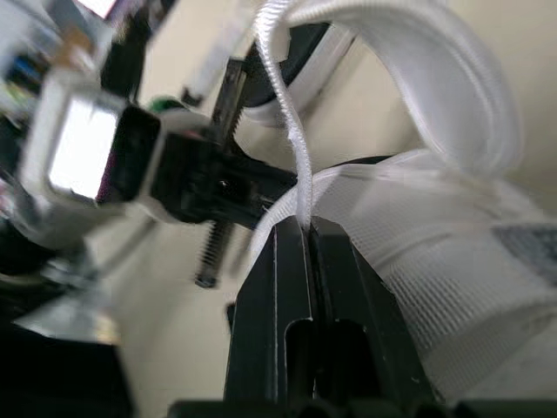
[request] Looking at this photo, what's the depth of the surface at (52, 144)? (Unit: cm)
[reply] 11.2 cm
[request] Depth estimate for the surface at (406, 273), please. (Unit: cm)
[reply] 8.3 cm
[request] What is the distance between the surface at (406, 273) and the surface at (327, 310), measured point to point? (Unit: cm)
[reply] 3.0 cm
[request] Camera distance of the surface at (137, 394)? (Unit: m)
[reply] 0.240 m
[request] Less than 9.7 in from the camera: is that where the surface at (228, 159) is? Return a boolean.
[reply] true
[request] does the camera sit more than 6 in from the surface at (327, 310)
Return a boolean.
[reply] false
